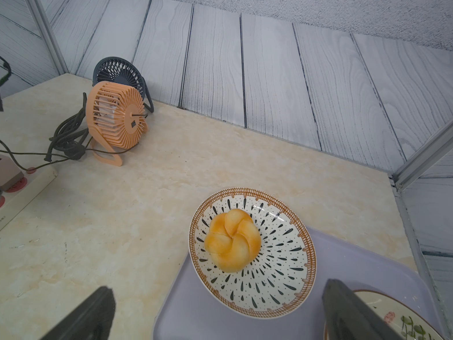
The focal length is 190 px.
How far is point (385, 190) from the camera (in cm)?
44.6
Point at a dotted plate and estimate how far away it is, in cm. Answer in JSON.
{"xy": [264, 291], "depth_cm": 28.1}
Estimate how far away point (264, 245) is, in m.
0.33
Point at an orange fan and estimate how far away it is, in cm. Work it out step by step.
Position in the image: (115, 108)
Opposite edges: (86, 121), (144, 109)
Size in the image = √((144 − 86)² + (121 − 109)²) = 59 px
Actual size ≈ 12.4 cm
Distance = focal length × actual size / size in the image = 190 × 12.4 / 59 = 39.9 cm
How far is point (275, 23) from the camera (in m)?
0.44
